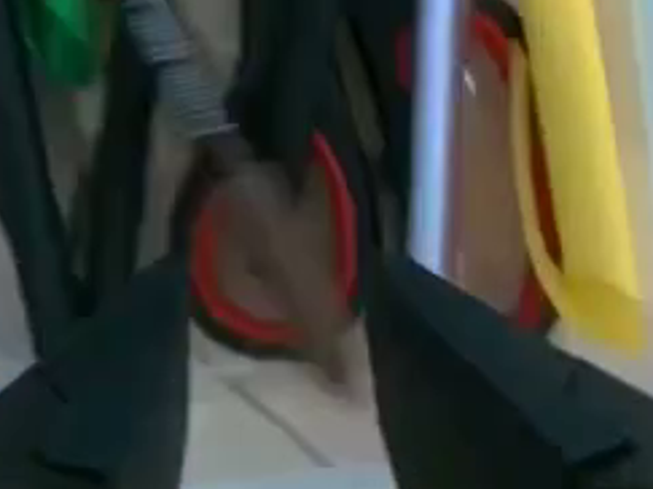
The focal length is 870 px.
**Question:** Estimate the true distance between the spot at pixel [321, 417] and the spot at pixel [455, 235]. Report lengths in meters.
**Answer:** Approximately 0.047 m.

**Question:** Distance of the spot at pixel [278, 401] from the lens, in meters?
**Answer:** Around 0.181 m.

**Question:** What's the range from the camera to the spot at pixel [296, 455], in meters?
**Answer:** It's 0.183 m away.

